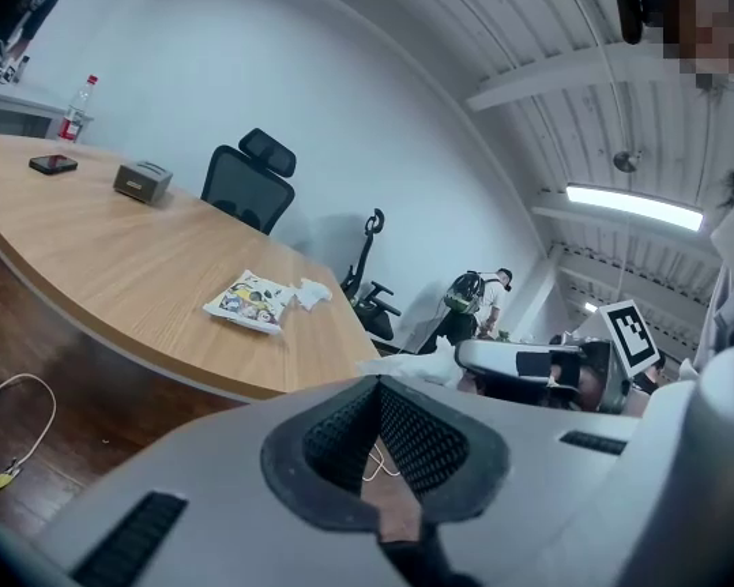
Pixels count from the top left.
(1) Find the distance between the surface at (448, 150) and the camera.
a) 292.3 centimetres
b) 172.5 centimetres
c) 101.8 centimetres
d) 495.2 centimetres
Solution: b) 172.5 centimetres
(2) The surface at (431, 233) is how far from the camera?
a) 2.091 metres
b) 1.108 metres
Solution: a) 2.091 metres
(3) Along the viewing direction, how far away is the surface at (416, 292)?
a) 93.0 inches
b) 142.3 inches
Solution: a) 93.0 inches
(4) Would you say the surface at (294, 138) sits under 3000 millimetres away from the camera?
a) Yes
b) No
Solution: a) Yes
